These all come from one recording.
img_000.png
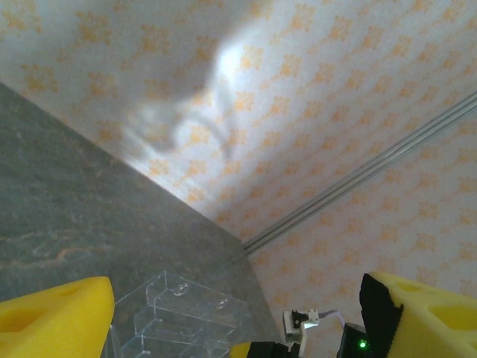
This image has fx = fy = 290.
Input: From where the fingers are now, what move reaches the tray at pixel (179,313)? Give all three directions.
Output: Left: 9.4 centimetres; down: 32.4 centimetres; forward: 25.7 centimetres
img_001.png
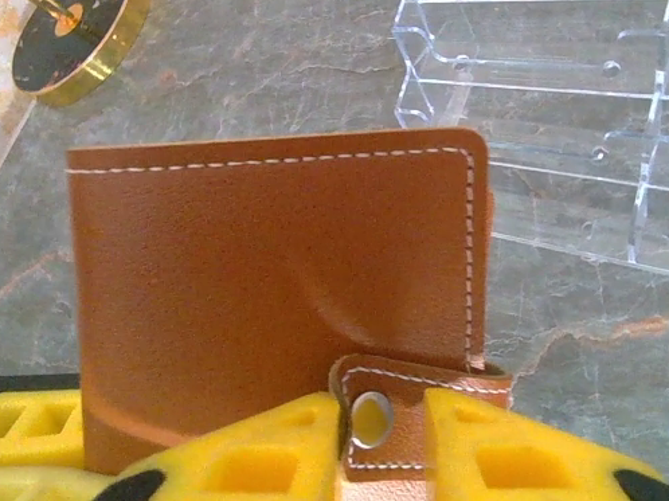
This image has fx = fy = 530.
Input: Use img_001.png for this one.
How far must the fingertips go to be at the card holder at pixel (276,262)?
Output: 3.4 centimetres
